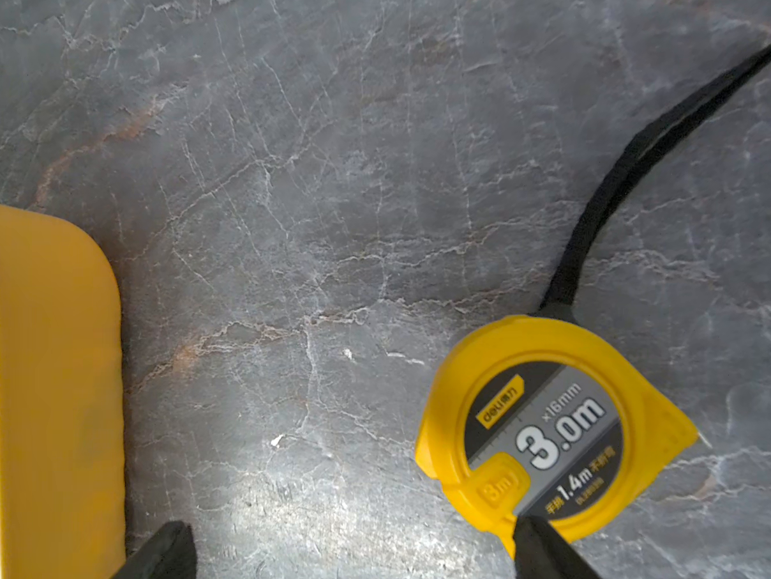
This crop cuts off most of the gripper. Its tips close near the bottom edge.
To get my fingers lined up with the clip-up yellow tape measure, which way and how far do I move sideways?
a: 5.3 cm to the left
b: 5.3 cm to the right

b

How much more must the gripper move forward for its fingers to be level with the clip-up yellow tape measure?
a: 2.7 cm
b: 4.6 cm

a

